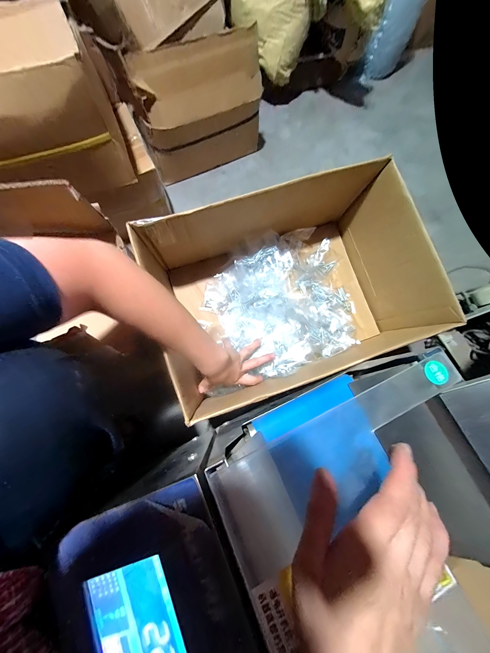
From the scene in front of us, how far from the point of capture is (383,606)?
142 mm

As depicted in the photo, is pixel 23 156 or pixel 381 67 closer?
pixel 23 156

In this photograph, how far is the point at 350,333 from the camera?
0.600 m

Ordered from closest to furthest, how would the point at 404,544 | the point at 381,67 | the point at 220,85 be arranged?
the point at 404,544 < the point at 220,85 < the point at 381,67

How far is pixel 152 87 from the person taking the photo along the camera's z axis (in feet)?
1.759

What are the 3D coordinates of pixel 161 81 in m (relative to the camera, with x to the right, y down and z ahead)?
(-0.206, -0.602, 0.532)

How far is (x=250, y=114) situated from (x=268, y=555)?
1004 mm

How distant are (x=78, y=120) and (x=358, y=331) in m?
0.767

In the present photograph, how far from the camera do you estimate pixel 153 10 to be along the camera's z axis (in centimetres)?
46.9

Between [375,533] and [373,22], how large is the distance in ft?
4.190

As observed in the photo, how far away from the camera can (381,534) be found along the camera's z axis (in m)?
0.157

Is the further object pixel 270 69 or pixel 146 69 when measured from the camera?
pixel 270 69

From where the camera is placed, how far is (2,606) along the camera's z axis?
0.173 metres

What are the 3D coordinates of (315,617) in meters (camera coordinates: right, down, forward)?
(0.048, 0.199, 0.149)

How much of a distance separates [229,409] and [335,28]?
1.314 metres

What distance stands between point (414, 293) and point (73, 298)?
0.623 meters

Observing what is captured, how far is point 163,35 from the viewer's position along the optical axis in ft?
1.668

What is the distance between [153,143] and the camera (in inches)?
24.96

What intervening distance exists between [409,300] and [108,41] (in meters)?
0.903

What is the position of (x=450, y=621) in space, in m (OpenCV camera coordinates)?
(0.225, 0.324, 0.238)

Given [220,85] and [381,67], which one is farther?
[381,67]

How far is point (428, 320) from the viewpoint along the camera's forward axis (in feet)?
1.565

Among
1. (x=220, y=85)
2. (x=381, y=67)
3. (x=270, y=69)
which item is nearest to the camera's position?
(x=220, y=85)
